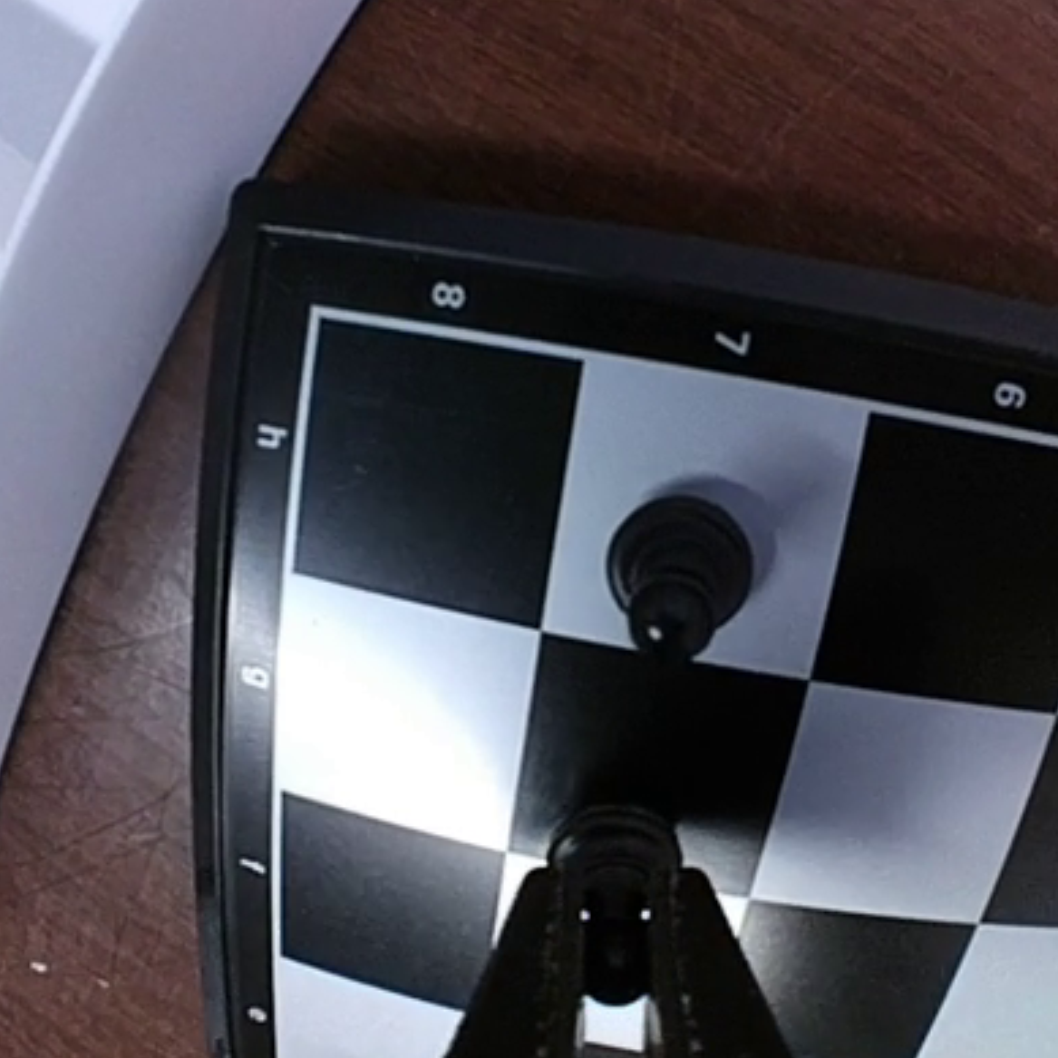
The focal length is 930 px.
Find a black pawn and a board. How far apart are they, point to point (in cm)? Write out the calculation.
Black pawn: at (678, 556), depth ≈ 9.6 cm
Board: at (1053, 773), depth ≈ 9.9 cm
Offset across the image ≈ 5.6 cm
Depth offset = 9.9 − 9.6 = 0.3 cm
Total distance = √(offset across the image² + depth offset²) = √(5.6² + 0.3²) = 5.6 cm
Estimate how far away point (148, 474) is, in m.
0.127
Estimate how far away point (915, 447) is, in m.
0.097
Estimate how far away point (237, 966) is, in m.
0.119
